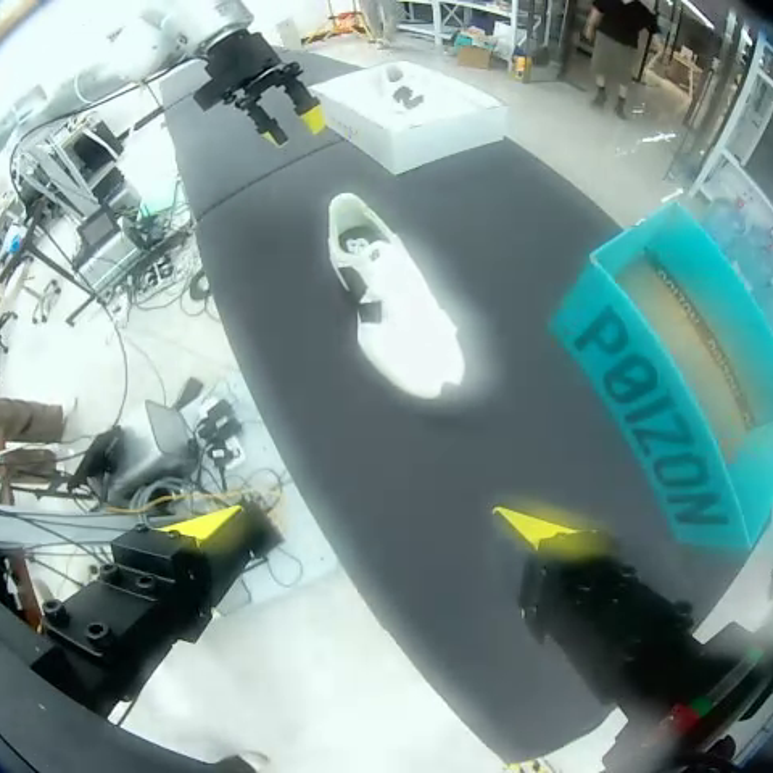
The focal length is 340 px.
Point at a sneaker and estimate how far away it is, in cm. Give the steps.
Position in the image: (406, 334)
Edge pixels: (358, 315), (421, 275)
Apparent size = √((421 − 358)² + (315 − 275)²) = 75 px
True size ≈ 8.9 cm
Distance from the camera = focal length × true size ÷ apparent size = 340 × 8.9 ÷ 75 = 40.3 cm
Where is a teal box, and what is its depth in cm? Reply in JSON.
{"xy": [664, 393], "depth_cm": 26.6}
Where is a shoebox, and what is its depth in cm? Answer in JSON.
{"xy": [371, 108], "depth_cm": 53.6}
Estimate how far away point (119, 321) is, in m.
1.549
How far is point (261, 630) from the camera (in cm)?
101.7
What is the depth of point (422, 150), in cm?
51.8
